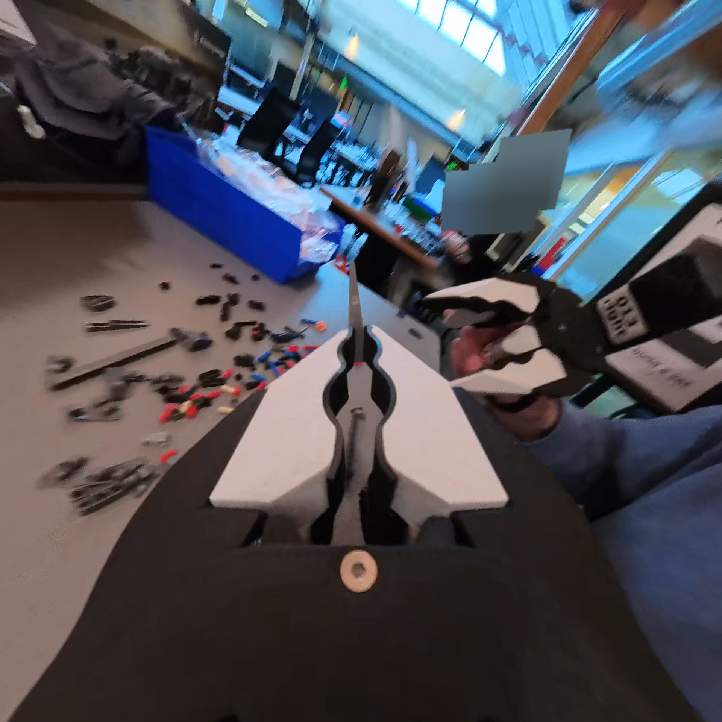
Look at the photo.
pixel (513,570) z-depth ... 1.9 in.
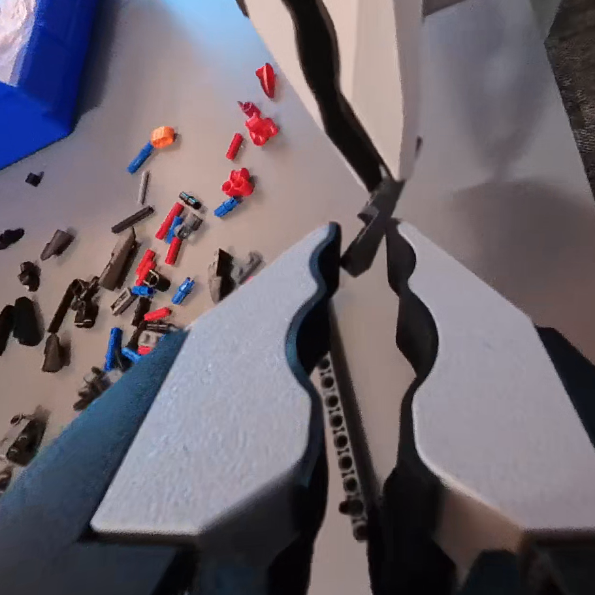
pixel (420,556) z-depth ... 7.0 in.
